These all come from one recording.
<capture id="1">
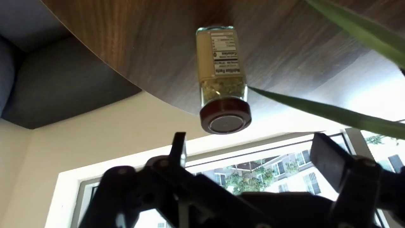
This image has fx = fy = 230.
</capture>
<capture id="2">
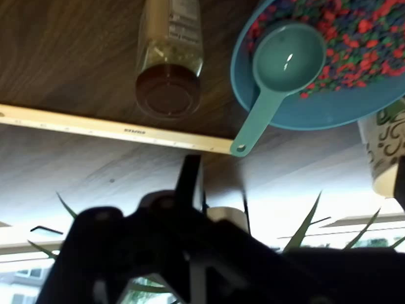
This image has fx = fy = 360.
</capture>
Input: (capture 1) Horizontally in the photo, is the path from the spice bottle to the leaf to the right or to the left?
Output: right
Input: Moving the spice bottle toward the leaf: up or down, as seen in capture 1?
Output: up
